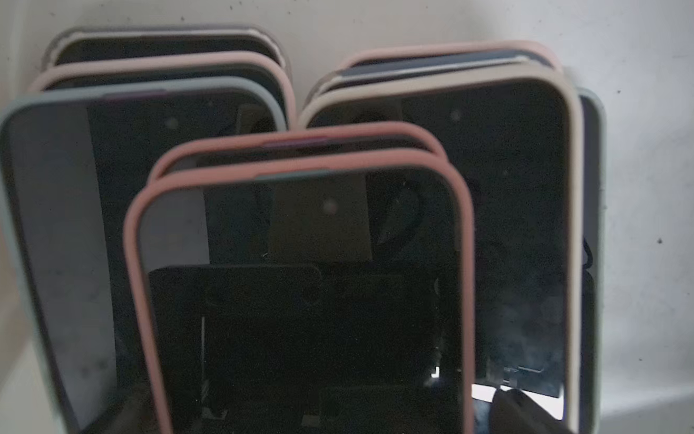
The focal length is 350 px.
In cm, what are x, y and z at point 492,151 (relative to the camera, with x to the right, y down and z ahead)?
(3.8, -1.7, 9.8)

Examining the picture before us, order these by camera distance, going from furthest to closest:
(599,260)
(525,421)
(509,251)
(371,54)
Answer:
(599,260) > (371,54) > (509,251) > (525,421)

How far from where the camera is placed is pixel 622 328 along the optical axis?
0.181 meters

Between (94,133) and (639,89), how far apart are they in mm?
203

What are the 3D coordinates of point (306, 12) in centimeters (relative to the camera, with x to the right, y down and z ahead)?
(-1.4, -6.7, 12.1)

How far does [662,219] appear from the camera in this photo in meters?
0.174

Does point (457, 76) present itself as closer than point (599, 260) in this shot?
Yes

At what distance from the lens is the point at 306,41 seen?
12.2 cm

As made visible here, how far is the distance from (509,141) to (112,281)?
0.368ft

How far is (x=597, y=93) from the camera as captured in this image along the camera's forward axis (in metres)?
0.154

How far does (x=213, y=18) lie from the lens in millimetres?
114

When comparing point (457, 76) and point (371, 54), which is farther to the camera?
point (371, 54)

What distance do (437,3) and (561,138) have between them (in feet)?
0.223

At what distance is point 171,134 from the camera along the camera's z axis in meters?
0.088

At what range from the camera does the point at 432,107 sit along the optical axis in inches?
3.79

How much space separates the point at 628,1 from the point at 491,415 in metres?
0.157

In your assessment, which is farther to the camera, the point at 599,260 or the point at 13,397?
the point at 599,260

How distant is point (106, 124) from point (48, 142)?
0.015m

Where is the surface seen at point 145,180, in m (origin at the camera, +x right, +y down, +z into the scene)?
(-0.053, -0.009, 0.088)

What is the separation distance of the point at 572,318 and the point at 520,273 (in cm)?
1.8

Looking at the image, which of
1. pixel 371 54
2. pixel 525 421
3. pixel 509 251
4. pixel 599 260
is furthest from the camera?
pixel 599 260

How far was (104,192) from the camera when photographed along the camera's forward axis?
0.285ft

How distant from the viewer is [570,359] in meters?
0.111
